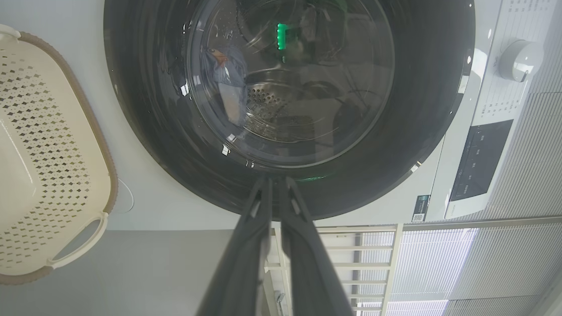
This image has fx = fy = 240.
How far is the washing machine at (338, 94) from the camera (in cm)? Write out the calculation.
Real size: about 56.4 cm
Opposite edges: (116, 94), (525, 94)
Size in pixels = 525 - 116 = 409 px
Distance = focal length * real size / size in pixels = 240 * 56.4 / 409 = 33.1 cm
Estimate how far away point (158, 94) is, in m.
0.323
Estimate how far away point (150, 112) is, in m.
0.327
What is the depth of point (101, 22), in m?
0.310
